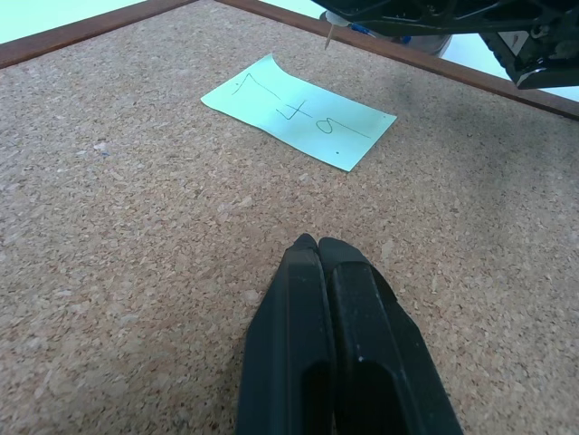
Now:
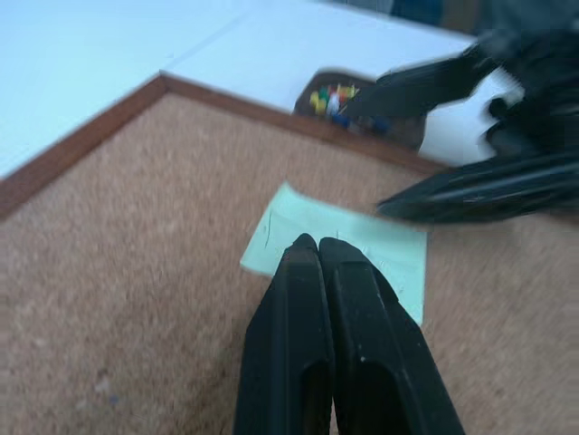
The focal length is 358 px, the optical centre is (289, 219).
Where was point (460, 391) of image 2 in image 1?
[413, 204]
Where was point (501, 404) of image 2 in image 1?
[452, 218]
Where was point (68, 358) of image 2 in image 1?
[78, 128]
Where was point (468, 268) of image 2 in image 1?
[452, 133]
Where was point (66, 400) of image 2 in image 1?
[70, 149]
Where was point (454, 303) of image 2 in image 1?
[429, 151]
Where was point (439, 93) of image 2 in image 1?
out of view
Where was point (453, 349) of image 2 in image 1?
[417, 178]
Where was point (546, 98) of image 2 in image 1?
out of view
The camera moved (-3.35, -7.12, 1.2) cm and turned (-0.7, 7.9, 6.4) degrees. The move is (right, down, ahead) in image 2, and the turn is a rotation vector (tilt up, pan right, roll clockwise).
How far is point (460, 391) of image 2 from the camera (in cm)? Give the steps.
Match in image 1: (413, 204)
Lens distortion: small
Without the rotation = (413, 204) rotated by (0.7, -7.9, -6.4) degrees = (358, 190)
Parallax in y = 190 - 391 = -201 px
Pixels from centre = 190 - 219 = -29 px
Depth = (focal length * move down - pixels from centre * move ahead) / parallax = (358 * (-7.12) - (-29) * 1.2) / (-201) = (-2548.96 - (-34.8)) / (-201) = -2514.16 / (-201) = 12.5 cm
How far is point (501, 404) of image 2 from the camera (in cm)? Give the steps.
Match in image 1: (452, 218)
Lens distortion: small
Without the rotation = (452, 218) rotated by (0.7, -7.9, -6.4) degrees = (394, 199)
Parallax in y = 199 - 404 = -205 px
Pixels from centre = 199 - 219 = -20 px
Depth = (focal length * move down - pixels from centre * move ahead) / parallax = (358 * (-7.12) - (-20) * 1.2) / (-205) = (-2548.96 - (-24)) / (-205) = -2524.96 / (-205) = 12.3 cm
